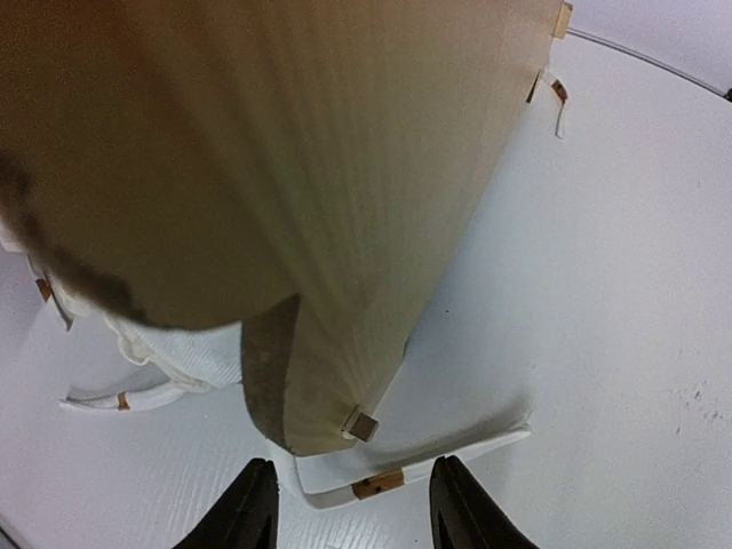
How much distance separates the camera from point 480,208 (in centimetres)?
28.1

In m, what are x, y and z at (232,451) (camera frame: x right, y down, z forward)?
(-0.079, 0.111, 0.223)

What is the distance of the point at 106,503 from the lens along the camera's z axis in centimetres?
20.7

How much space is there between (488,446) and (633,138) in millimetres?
317

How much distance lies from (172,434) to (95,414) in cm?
7.2

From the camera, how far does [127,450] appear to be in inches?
8.82

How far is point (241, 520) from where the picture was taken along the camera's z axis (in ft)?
0.212

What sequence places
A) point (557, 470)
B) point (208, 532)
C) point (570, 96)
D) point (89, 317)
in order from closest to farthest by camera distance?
point (208, 532)
point (557, 470)
point (89, 317)
point (570, 96)

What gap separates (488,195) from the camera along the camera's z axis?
286mm

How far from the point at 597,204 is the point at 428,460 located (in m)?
0.236

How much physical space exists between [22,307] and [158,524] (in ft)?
0.794

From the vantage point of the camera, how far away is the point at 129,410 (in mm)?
236

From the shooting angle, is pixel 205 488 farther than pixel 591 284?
No

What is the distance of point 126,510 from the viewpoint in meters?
0.206

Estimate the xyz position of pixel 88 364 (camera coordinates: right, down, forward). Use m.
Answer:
(-0.210, 0.069, 0.252)

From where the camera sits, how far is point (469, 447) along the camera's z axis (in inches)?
8.38

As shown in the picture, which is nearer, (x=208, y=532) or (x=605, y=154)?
(x=208, y=532)

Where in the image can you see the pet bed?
(343, 172)
